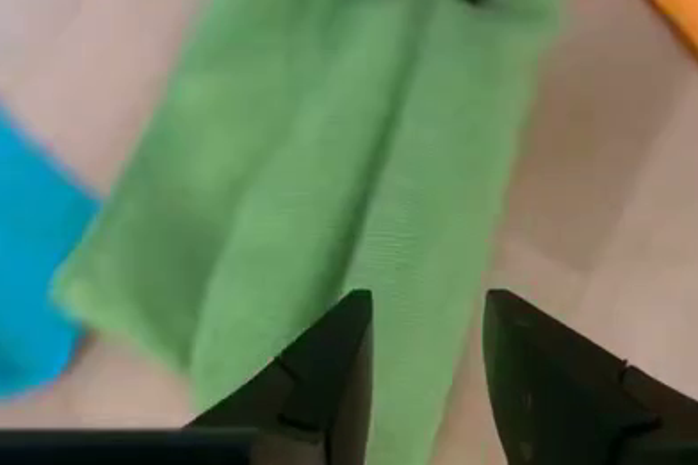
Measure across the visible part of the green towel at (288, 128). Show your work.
Real size ≈ 13.9 cm
Endpoints: (176, 68), (490, 236)
Apparent size = √((490 − 176)² + (236 − 68)²) = 356 px
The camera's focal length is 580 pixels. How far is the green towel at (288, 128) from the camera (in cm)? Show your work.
Distance = focal length × real size / apparent size = 580 × 13.9 / 356 = 22.6 cm
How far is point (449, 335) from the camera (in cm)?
20.1
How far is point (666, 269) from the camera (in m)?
0.213
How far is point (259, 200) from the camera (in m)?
0.213
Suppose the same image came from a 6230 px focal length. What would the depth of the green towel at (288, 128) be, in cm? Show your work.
Distance = focal length × real size / apparent size = 6230 × 13.9 / 356 = 243.2 cm
